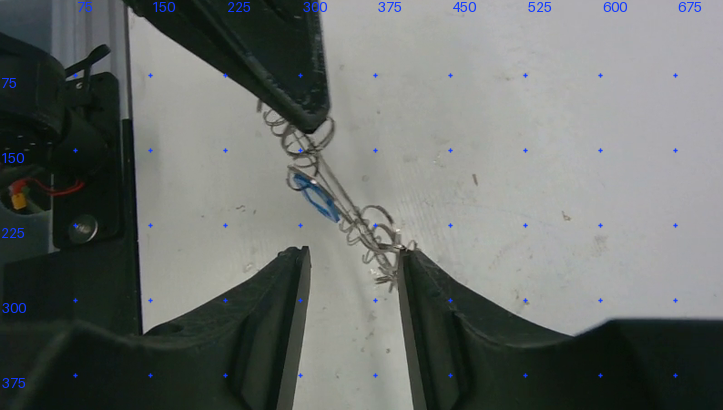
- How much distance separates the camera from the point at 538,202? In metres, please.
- 0.386 meters
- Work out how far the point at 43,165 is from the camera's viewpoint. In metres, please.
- 0.374 meters
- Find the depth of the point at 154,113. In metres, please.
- 0.443 meters
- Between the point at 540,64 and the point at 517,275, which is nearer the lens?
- the point at 517,275
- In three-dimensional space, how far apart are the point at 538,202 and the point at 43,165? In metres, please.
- 0.480 meters
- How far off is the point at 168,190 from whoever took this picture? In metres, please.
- 0.413 meters
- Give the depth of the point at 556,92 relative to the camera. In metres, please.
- 0.421 meters
